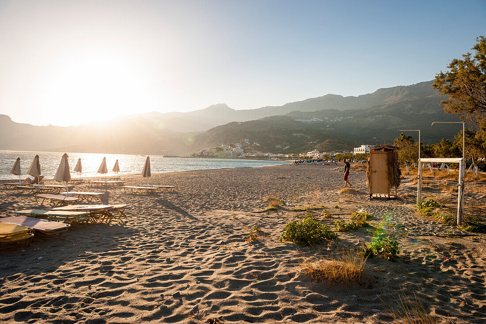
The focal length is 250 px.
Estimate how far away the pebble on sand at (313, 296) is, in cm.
312.5
